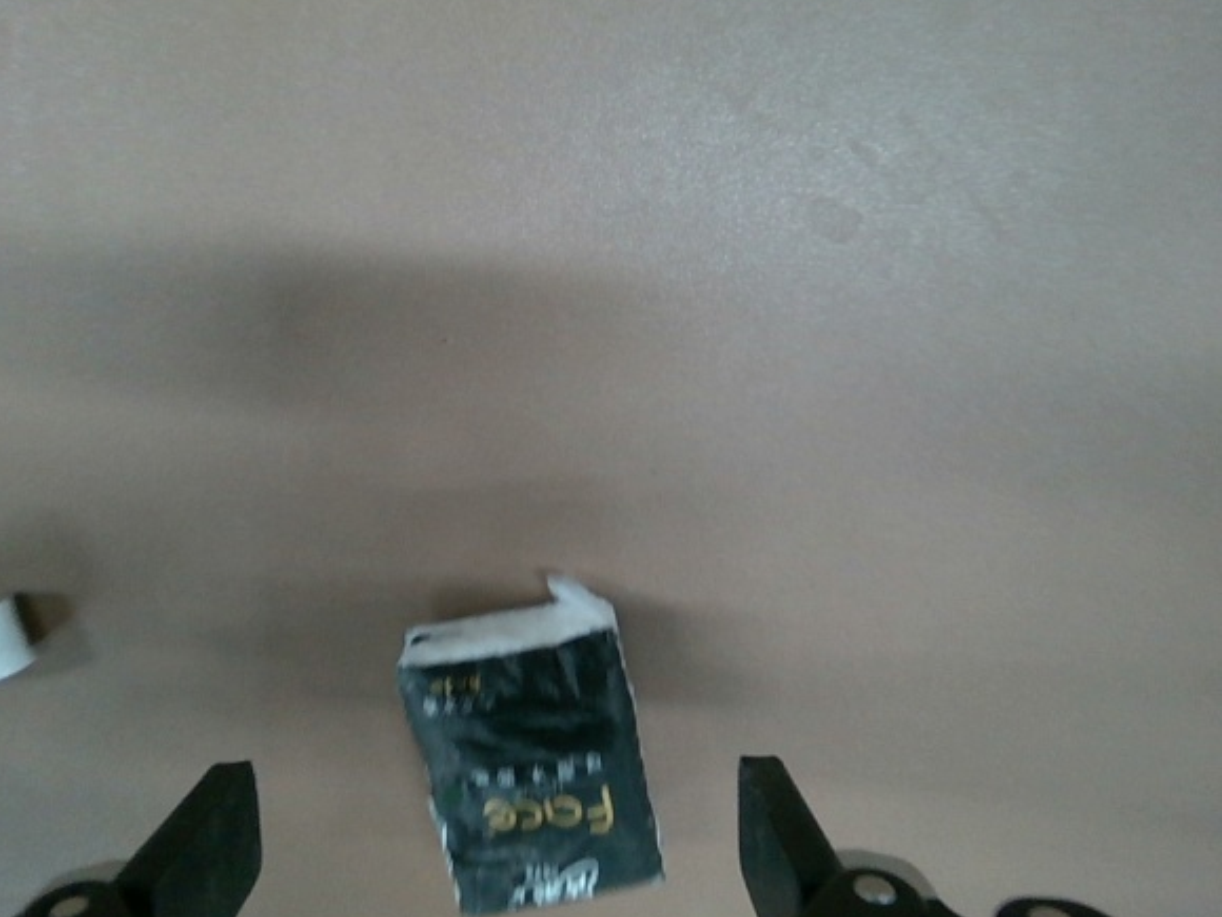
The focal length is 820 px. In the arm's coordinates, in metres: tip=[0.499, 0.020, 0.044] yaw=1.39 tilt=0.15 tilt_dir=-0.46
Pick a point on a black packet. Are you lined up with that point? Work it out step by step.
Black packet: at (531, 781)
Spot straight below the gripper: (507, 718)
Gap right in the image ≈ 0.005 m
Gap up in the image ≈ -0.016 m
Image right, in the arm's axes = (cos(yaw), sin(yaw)) = (cos(1.39), sin(1.39)) = (0.180, 0.984)
Image up, in the arm's axes = (-sin(yaw), cos(yaw)) = (-0.984, 0.180)
Move = gap right × image right + gap up × image up = 0.005 × (0.180, 0.984) + (-0.016) × (-0.984, 0.180) = (0.017, 0.002) m
New position = tip + move = (0.499, 0.020) + (0.017, 0.002) = (0.516, 0.022) m
Distance to move = √(0.017² + 0.002²) = 0.017 m
Lined up (within 0.02 m)? 0.017 < 0.02, so yes
